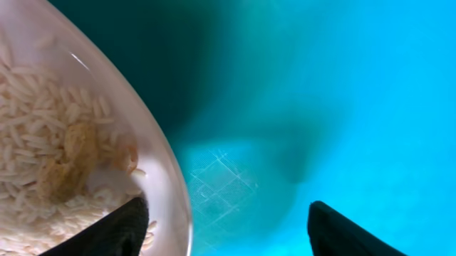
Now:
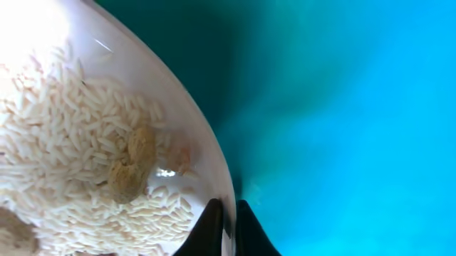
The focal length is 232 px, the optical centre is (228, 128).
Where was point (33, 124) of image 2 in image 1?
out of view
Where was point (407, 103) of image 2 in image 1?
[333, 86]
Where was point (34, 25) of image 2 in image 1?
out of view
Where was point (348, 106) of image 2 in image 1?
[278, 91]
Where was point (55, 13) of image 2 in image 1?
out of view
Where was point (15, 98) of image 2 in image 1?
out of view
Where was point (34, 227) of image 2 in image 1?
out of view
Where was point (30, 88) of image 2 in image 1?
out of view
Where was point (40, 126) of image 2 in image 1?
out of view
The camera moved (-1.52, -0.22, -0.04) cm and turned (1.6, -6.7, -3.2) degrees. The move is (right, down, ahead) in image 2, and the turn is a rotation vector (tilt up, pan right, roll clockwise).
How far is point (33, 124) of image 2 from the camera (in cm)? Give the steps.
Match in image 1: out of view, so can't triangulate
Estimated depth ≈ 7.5 cm
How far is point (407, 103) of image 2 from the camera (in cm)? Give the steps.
Match in image 1: (333, 86)
Lens distortion: small
Corrected for the turn = (333, 86) rotated by (-1.6, 6.7, 3.2) degrees = (369, 97)
Disparity in x = 369 - 407 = -38 px
Pixels from centre = 369 - 228 = 141 px
Depth = (focal length × move right - pixels from centre × move ahead) / disparity = (232 × (-1.52) - 141 × (-0.04)) / (-38) = (-352.64 - (-5.64)) / (-38) = -347 / (-38) = 9.1 cm
